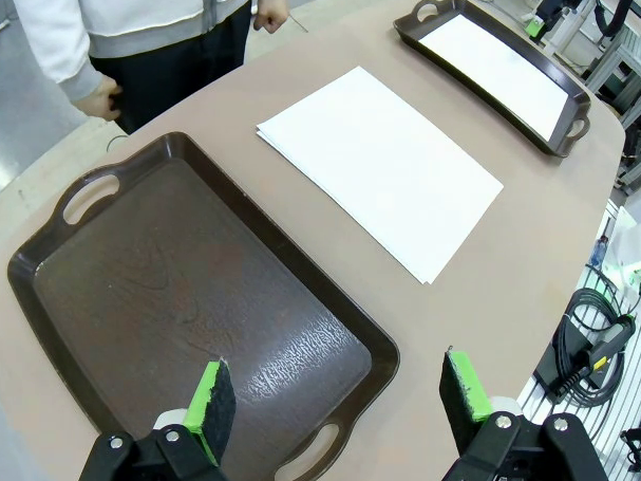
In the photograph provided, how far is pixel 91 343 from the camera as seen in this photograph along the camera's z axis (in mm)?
354

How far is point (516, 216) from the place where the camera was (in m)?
0.51

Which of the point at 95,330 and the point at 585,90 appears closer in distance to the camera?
the point at 95,330

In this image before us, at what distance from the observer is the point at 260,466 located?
33.2 centimetres

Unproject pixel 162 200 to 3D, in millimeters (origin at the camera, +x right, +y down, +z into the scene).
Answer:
(-190, -49, 430)

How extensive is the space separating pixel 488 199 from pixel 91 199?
533mm

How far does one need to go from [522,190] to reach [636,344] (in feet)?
1.64

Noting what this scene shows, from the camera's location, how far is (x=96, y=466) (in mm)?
70

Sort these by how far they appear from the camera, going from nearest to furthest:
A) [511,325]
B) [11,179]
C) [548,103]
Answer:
[511,325]
[548,103]
[11,179]

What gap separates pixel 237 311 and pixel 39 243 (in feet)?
0.84

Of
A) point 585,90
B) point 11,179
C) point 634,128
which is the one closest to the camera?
point 585,90

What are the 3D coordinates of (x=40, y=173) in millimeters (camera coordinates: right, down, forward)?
(-1222, -297, 1338)

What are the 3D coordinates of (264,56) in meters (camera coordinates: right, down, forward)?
(-0.089, -0.292, 0.556)

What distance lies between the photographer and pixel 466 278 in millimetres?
455

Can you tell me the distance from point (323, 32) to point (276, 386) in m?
0.57

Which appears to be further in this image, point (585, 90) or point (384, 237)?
point (585, 90)

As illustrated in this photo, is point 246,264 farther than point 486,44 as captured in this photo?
No

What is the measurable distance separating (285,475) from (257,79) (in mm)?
518

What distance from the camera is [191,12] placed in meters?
0.53

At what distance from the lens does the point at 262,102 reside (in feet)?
1.70

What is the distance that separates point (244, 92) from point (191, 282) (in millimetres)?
288

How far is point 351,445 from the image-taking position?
1.173 ft

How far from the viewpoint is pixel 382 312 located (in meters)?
0.42
